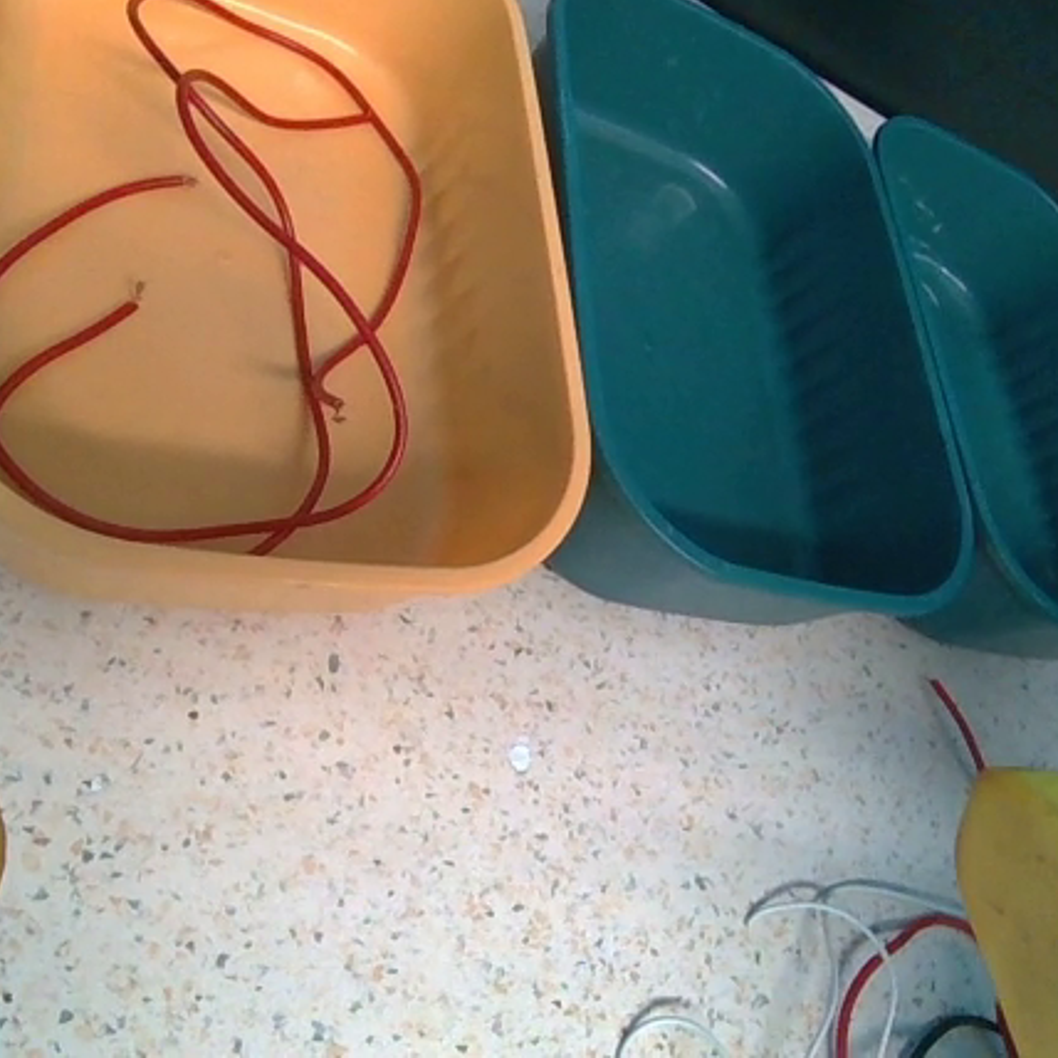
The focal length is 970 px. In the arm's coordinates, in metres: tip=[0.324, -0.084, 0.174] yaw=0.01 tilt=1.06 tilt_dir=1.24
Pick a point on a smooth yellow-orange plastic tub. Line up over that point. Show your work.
Smooth yellow-orange plastic tub: at (169, 426)
Spot straight below the gripper: (111, 907)
Gap right in the picture ≈ -0.007 m (as if seen from straight overhead; perspective puts the point's pixel right of the landing spot)
Gap up in the picture ≈ 0.121 m
Picture right, in the arm's axes = (cos(yaw), sin(yaw)) = (cos(0.01), sin(0.01)) = (1.000, 0.010)
Picture up, in the arm's axes = (-sin(yaw), cos(yaw)) = (-0.010, 1.000)
Move = gap right × picture right + gap up × picture up = -0.007 × (1.000, 0.010) + 0.121 × (-0.010, 1.000) = (-0.008, 0.121) m
Target = tip + move = (0.324, -0.084) + (-0.008, 0.121) = (0.316, 0.037) m
Distance to move = √((-0.008)² + 0.121²) = 0.121 m
Lined up already (within 0.02 m)? 0.121 ≥ 0.02, so no
